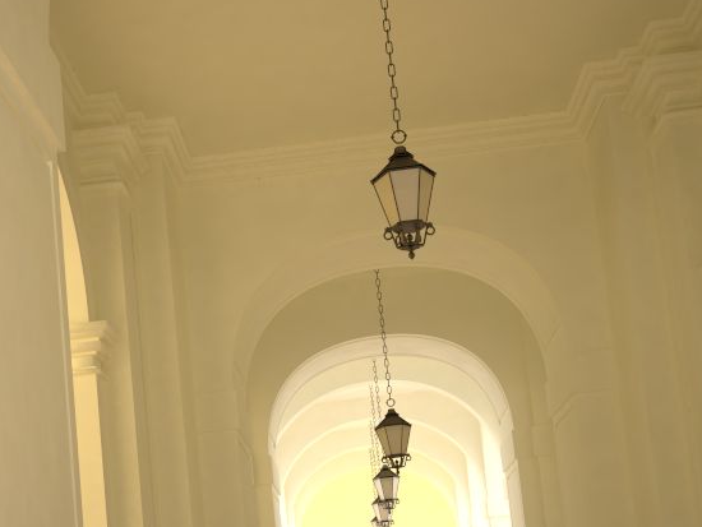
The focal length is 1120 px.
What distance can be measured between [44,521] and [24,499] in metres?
0.24

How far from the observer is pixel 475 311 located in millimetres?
16963

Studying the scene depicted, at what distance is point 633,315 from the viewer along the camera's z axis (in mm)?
11230

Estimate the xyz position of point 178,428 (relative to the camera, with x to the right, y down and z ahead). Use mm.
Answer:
(-1706, 1598, 10933)

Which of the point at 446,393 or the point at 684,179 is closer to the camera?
the point at 684,179

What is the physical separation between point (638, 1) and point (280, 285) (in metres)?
4.70

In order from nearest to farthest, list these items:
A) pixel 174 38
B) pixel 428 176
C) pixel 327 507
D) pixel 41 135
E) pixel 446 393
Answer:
pixel 41 135
pixel 428 176
pixel 174 38
pixel 446 393
pixel 327 507

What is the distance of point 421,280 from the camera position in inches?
675

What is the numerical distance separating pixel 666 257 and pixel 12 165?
8.04 meters

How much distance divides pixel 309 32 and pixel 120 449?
13.4 ft

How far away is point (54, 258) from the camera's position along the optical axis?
15.9 ft

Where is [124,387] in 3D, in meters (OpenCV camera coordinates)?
(-2.10, 1.12, 10.28)

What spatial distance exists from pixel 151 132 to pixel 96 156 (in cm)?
97

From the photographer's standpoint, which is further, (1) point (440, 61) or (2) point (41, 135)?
(1) point (440, 61)

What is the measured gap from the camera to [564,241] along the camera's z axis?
41.1ft

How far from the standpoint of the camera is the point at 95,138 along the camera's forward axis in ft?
35.7

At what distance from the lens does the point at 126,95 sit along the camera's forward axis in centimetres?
1121

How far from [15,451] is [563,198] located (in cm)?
957

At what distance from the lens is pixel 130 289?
10.9 metres

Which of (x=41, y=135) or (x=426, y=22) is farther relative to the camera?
(x=426, y=22)

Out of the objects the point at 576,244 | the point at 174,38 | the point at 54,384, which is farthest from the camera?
the point at 576,244

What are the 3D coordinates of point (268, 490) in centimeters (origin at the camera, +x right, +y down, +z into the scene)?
(-119, 329, 1616)

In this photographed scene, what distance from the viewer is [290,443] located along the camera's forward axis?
25.5m
